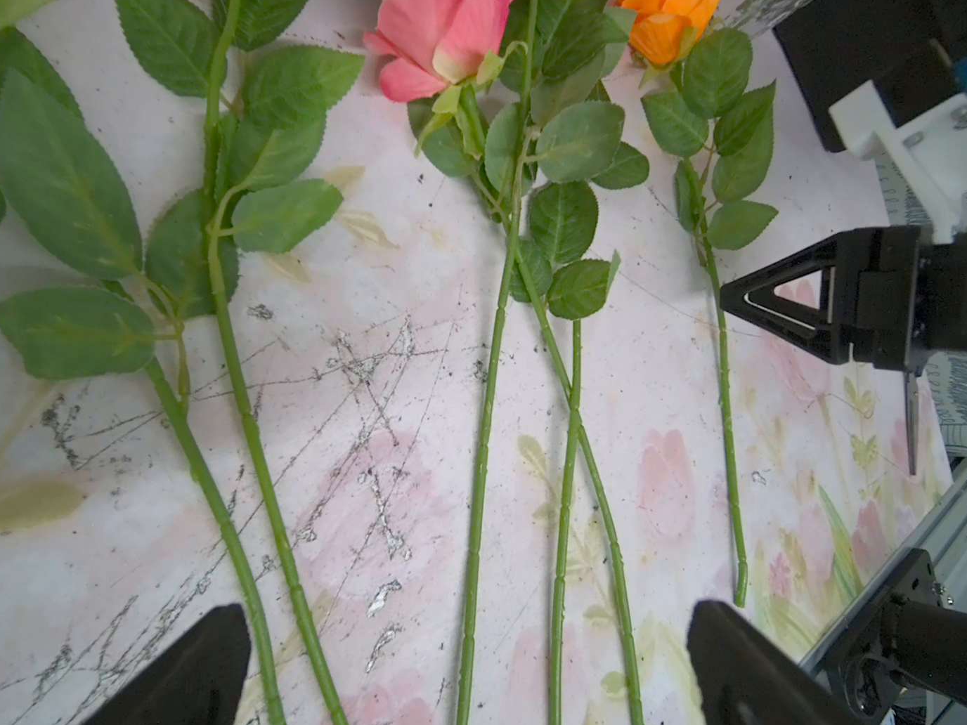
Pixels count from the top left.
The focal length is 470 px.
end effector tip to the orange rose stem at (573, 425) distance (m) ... 0.18
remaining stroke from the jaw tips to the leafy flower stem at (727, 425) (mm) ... 225
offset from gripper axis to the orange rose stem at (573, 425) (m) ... right by 0.06 and down by 0.06
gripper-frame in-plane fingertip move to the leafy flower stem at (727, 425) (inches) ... right by 7 and down by 4
